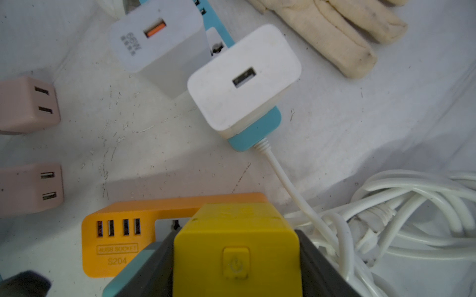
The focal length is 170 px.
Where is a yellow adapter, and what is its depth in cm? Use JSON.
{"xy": [237, 243], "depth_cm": 7.7}
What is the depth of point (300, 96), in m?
0.171
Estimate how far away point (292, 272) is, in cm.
7.6
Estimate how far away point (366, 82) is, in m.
0.170
